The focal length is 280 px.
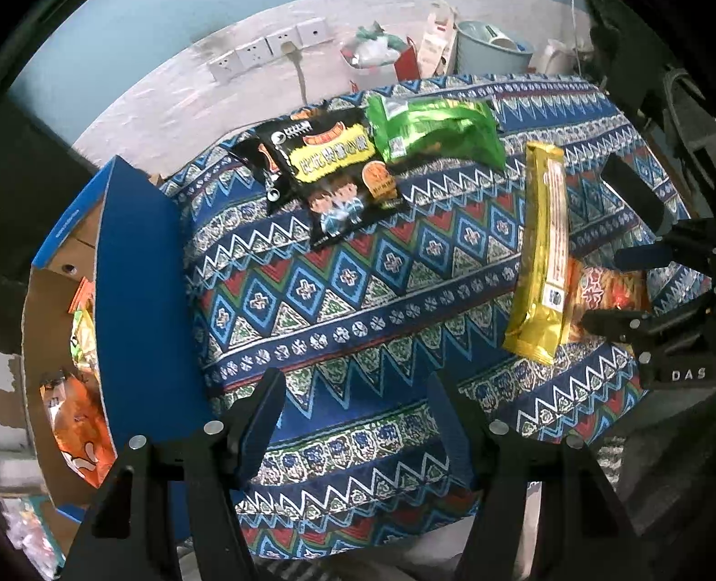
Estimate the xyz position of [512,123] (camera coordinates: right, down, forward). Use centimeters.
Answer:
(18.0, -19.7, 24.6)

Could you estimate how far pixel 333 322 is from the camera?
20.2 centimetres

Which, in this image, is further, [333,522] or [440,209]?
[440,209]

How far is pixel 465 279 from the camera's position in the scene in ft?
0.689

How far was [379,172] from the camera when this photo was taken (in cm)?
20.8

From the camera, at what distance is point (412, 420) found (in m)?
0.175

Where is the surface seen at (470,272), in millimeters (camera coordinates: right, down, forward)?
(90, -15, 211)

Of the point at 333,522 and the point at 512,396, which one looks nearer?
the point at 333,522

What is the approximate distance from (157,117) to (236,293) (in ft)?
2.617

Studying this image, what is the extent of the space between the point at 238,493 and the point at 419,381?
6.85 inches

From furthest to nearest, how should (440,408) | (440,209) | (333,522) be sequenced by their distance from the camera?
(440,209) → (333,522) → (440,408)

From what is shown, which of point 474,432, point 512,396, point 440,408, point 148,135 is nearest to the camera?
point 474,432

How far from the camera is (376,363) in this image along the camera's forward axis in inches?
7.55

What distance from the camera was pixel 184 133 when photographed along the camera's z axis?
0.651 meters

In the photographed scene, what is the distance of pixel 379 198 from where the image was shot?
0.709ft

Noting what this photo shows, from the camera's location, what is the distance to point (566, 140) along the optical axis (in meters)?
0.237

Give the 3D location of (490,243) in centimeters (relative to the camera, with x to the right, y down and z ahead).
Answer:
(11.4, -4.1, 21.8)

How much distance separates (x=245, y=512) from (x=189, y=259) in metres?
0.240

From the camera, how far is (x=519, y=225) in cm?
22.0

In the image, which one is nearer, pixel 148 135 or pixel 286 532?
pixel 286 532

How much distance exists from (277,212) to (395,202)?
0.101 metres

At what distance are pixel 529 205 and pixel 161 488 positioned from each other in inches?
11.88

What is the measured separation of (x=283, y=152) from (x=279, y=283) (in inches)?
3.98
